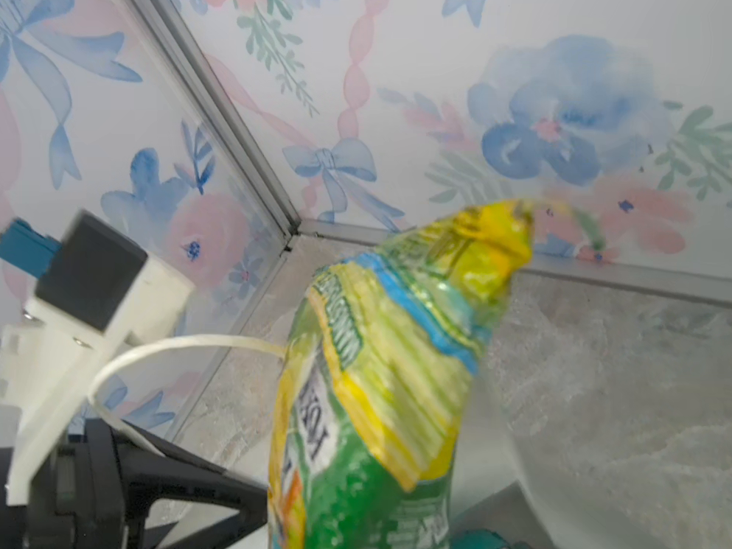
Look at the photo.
The image puts the spot at pixel x=56, y=117 at a depth of 19 inches.
The spot at pixel x=304, y=139 appears at a camera distance of 25 inches.
The camera sees the spot at pixel x=602, y=207 at a depth of 20 inches.
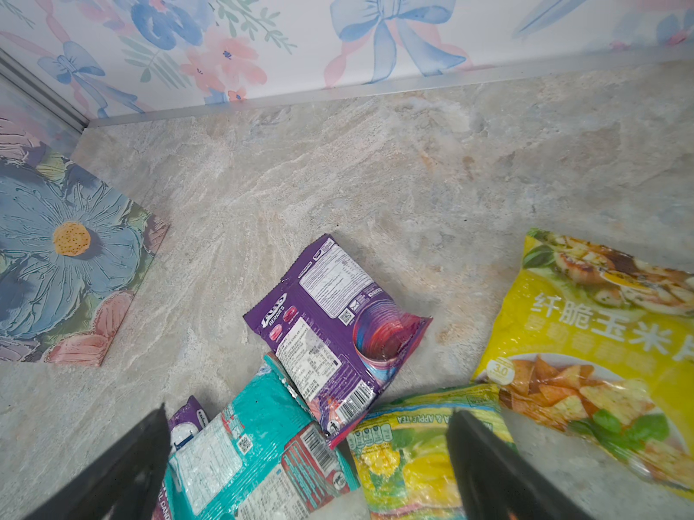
The image puts the spot at pixel x=196, y=379 at a depth of 13 inches.
The spot at pixel x=478, y=199 appears at a camera distance of 13 inches.
The camera sees the spot at pixel x=620, y=21 at a depth of 14 inches.
